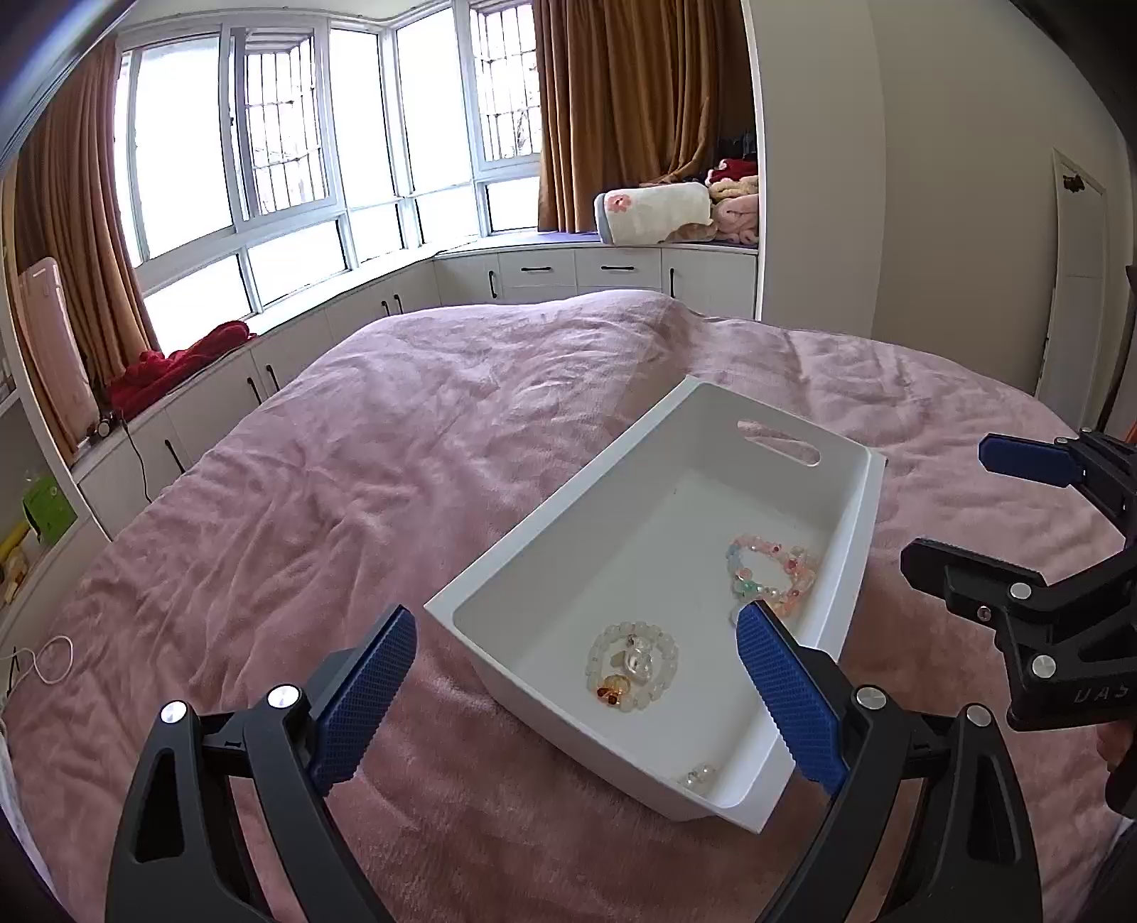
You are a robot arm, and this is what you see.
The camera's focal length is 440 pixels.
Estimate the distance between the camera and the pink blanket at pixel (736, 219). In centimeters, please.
Depth: 131.1 cm.
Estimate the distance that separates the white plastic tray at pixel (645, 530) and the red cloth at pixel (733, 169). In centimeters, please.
It comes to 170.1 cm.
